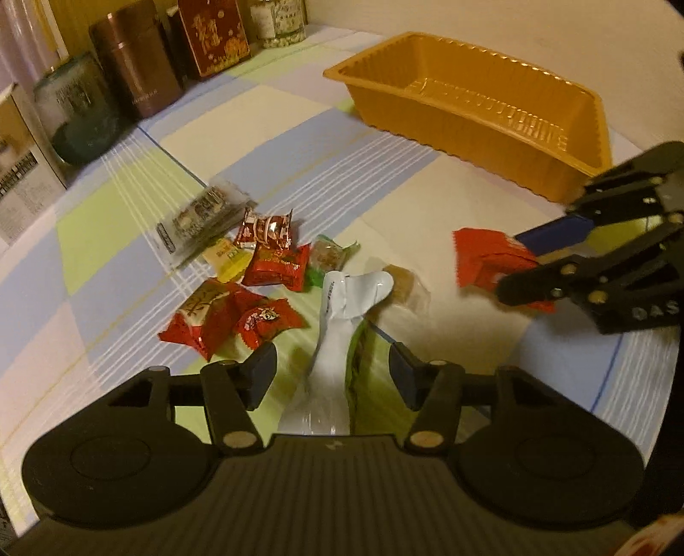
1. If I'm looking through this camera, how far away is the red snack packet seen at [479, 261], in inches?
6.1 inches.
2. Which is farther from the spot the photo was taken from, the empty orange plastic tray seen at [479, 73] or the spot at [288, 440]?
The empty orange plastic tray seen at [479, 73].
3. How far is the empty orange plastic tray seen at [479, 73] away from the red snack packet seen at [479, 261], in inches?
12.6 inches.
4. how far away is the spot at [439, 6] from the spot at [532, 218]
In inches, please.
16.9 inches.
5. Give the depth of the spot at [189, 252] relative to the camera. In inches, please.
9.1 inches.
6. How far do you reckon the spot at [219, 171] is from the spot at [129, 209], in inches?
4.2 inches.
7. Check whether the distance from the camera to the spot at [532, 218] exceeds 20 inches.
No.
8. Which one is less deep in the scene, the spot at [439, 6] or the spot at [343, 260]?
The spot at [343, 260].
